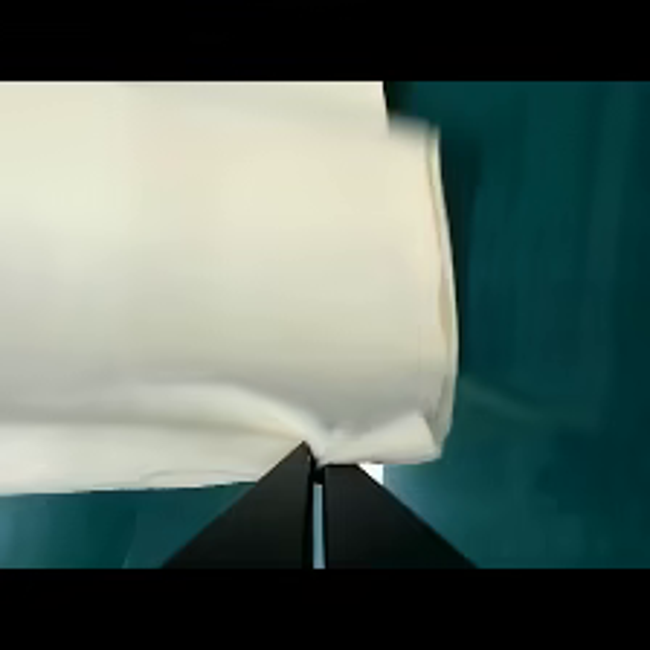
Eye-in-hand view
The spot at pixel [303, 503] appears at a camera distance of 0.13 m.
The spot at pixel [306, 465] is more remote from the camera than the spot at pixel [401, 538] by 0.04 m.
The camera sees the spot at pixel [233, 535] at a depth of 0.11 m.
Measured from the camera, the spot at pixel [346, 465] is 0.15 m away.
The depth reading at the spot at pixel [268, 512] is 0.12 m.
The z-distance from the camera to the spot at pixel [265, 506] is 0.13 m.
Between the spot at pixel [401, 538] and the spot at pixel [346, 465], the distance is 0.04 m.
